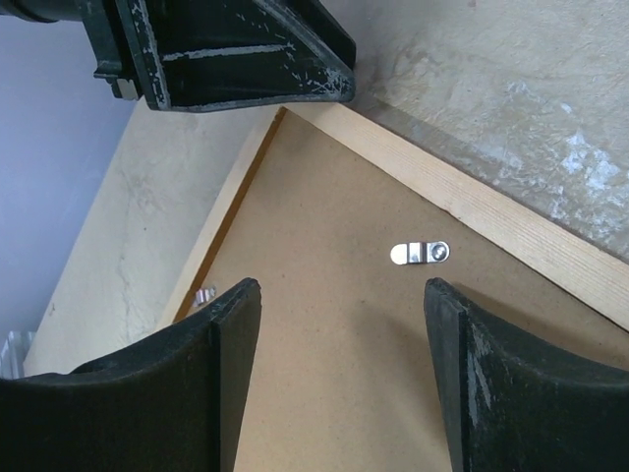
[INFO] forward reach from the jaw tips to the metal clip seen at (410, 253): 16 mm.
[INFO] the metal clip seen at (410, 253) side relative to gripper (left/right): Right.
